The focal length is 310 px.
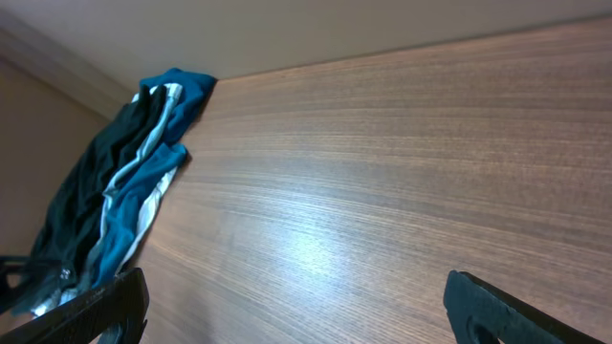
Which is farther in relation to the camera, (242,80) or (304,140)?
(242,80)

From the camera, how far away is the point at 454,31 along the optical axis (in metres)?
0.381

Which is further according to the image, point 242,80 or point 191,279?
point 242,80

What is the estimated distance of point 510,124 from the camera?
316 millimetres

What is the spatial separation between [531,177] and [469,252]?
91 mm

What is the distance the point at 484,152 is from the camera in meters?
0.319

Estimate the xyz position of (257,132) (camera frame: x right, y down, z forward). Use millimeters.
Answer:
(-79, -67, 542)

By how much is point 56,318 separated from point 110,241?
61.4 cm

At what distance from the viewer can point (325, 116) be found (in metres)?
0.468

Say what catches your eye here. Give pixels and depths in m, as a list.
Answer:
- clothes (125, 200): 0.596 m

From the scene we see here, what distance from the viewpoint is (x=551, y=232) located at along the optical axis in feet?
0.854

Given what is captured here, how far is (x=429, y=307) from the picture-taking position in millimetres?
286

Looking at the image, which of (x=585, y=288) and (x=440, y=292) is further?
(x=440, y=292)

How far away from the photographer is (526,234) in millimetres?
270

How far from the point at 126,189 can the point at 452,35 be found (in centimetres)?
61.4

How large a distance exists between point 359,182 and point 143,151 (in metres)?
0.477

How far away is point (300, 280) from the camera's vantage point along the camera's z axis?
1.219 ft

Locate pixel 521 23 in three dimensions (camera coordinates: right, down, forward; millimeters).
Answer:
(245, -166, 344)
